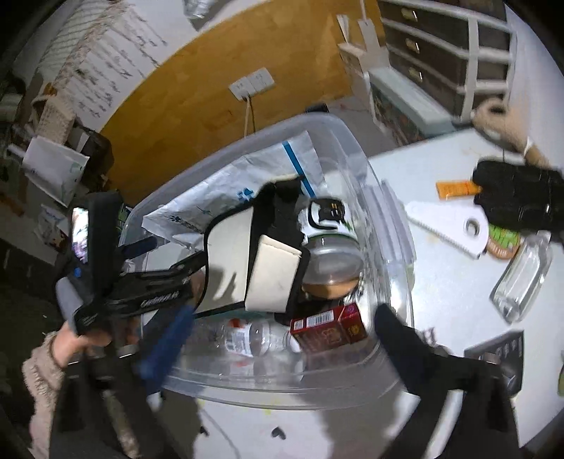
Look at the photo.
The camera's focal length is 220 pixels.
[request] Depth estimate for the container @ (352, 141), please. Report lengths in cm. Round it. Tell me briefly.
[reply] Along the camera's viewing axis, the container @ (352, 141) is 17 centimetres out.
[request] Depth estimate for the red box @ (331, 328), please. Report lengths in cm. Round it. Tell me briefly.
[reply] Along the camera's viewing axis, the red box @ (331, 328) is 25 centimetres out.
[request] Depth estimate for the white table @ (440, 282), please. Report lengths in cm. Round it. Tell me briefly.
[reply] Along the camera's viewing axis, the white table @ (440, 282) is 27 centimetres out.
